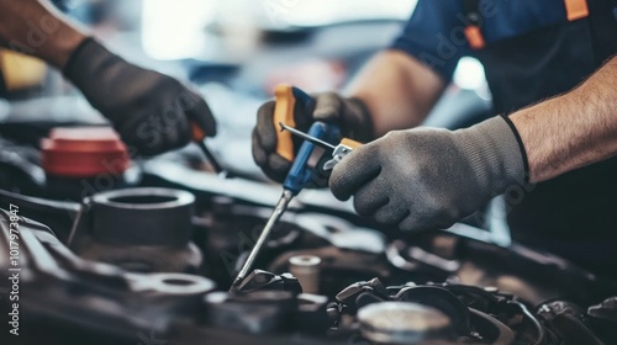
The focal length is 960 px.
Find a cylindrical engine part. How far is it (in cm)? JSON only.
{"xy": [142, 231], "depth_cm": 97.0}
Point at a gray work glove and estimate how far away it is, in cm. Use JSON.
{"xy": [431, 174], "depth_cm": 89.2}
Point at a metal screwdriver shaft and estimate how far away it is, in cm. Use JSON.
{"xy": [263, 238], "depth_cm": 96.7}
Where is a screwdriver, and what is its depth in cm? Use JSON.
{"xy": [299, 164], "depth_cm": 97.4}
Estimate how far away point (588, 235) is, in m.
1.141
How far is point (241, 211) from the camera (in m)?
1.147
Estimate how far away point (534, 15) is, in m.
1.129
